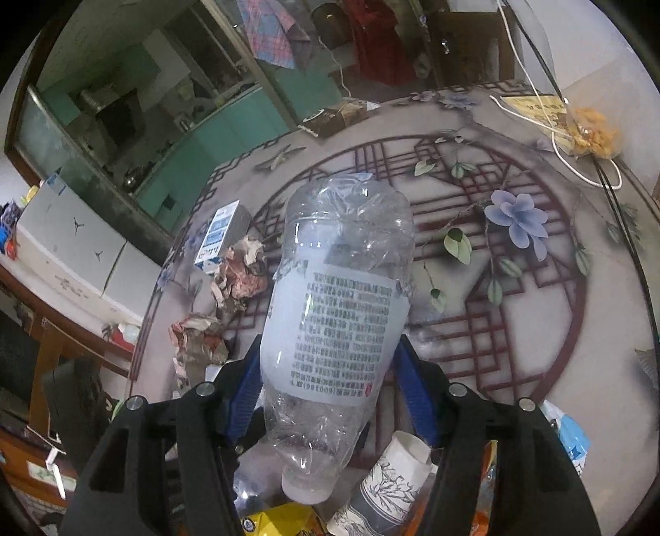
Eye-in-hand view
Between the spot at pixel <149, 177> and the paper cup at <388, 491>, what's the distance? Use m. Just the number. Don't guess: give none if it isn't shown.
2.39
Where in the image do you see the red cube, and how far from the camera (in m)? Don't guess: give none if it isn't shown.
none
